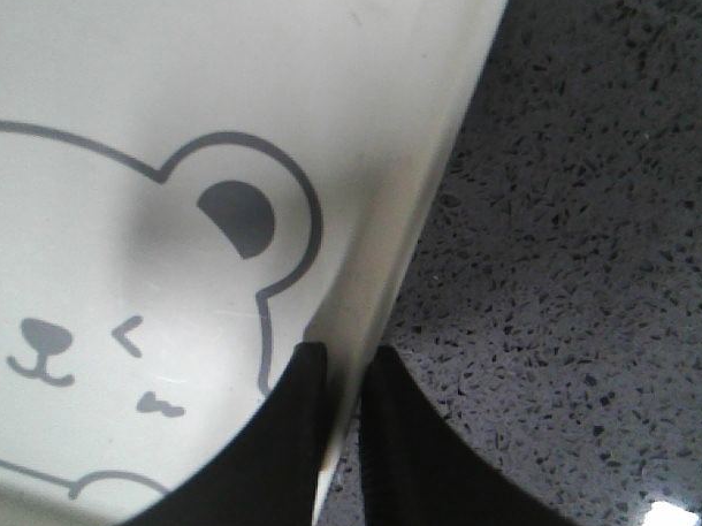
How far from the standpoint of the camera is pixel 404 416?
8.8 centimetres

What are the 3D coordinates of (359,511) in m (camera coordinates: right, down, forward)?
(0.002, 0.067, 0.158)

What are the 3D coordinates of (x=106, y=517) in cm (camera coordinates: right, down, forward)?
(-6.3, 6.5, 15.0)

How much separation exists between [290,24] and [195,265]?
5.6 centimetres

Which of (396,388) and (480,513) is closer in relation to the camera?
(480,513)

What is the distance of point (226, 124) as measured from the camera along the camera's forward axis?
121mm

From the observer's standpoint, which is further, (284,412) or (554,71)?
(554,71)

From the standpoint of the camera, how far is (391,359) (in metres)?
0.109

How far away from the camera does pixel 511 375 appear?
0.148 meters

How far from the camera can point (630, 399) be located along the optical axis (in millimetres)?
148

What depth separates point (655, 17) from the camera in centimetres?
12.9

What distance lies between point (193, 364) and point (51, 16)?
81mm

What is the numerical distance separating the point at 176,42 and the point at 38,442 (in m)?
0.103

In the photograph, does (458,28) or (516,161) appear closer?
(458,28)

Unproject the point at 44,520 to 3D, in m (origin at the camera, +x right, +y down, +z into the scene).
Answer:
(-0.079, 0.067, 0.150)

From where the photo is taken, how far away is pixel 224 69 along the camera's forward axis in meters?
0.119

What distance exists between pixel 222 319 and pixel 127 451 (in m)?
0.044

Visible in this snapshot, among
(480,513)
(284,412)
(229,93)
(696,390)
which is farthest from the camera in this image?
(696,390)

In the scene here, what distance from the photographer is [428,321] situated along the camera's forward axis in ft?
0.480

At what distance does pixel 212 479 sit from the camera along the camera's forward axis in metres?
0.071

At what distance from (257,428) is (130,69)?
0.081 m

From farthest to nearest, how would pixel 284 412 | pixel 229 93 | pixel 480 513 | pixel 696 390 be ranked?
pixel 696 390
pixel 229 93
pixel 284 412
pixel 480 513

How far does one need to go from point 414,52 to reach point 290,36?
0.086 feet
